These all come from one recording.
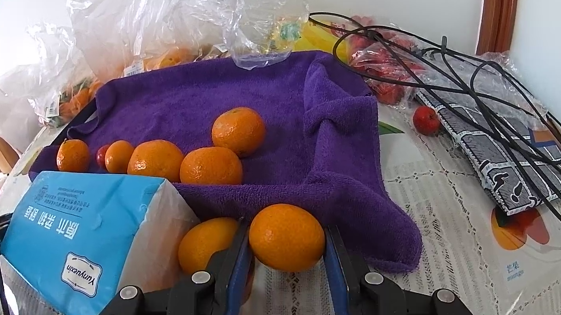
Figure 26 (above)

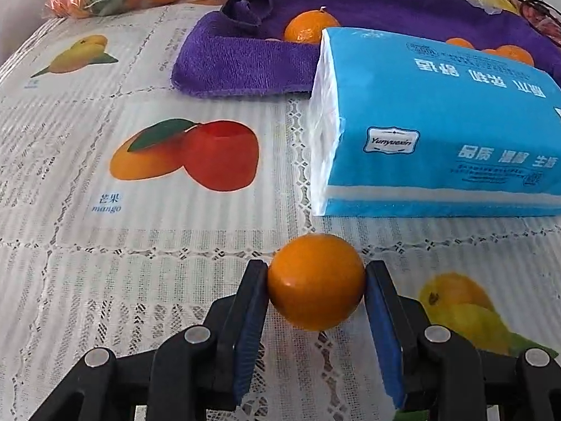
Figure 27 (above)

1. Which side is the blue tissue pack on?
right
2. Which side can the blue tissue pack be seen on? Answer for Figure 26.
left
